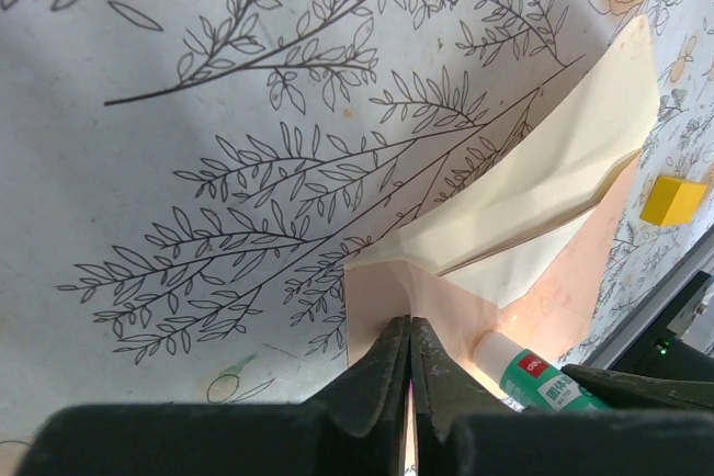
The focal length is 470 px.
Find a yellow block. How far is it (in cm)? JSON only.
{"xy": [673, 197], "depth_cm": 24.5}
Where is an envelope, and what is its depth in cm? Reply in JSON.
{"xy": [490, 265], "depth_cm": 16.9}
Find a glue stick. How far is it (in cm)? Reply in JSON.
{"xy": [532, 381], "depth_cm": 17.3}
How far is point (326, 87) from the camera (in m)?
0.098
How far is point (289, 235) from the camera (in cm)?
10.8
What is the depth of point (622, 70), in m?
0.172
